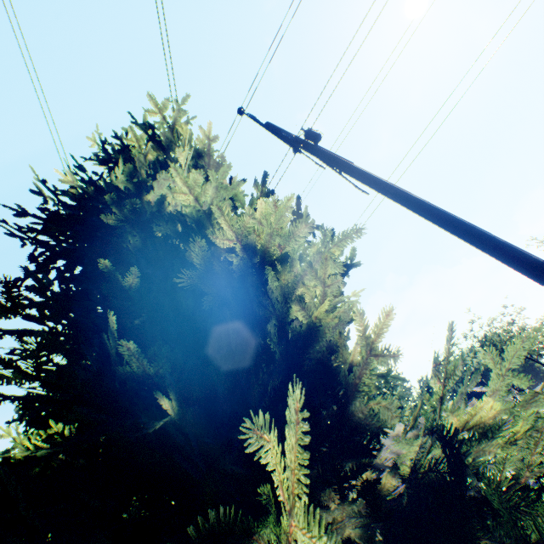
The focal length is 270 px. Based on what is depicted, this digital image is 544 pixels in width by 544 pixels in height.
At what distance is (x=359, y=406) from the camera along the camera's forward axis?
176cm

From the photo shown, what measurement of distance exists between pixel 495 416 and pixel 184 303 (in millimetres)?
2297

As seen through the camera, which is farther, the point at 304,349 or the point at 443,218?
the point at 443,218

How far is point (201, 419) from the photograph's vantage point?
4.07ft

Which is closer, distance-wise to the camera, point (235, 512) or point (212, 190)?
point (235, 512)

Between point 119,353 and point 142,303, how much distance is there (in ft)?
1.12

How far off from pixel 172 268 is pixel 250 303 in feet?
3.63

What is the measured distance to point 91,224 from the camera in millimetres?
3414

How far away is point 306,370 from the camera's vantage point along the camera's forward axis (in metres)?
1.86

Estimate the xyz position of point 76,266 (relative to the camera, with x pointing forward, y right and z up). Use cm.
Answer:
(367, -263, 7)

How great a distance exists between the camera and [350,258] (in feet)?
9.63

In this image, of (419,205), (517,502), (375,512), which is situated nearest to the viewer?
(517,502)

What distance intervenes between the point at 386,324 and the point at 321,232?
767 millimetres

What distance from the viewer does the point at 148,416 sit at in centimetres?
152

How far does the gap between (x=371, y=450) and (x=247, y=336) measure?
1.12 m

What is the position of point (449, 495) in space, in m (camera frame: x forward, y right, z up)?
(1.16, 0.75, -0.95)

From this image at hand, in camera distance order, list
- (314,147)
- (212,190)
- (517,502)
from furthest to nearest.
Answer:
(314,147) > (212,190) > (517,502)

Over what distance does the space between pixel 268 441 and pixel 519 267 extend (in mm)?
3298

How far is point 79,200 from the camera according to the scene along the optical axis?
134 inches

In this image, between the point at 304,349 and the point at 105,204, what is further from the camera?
the point at 105,204

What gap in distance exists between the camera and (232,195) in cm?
265

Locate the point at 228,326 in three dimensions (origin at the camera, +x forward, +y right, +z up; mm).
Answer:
(1583, -255, -319)

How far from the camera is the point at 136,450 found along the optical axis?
1.72m
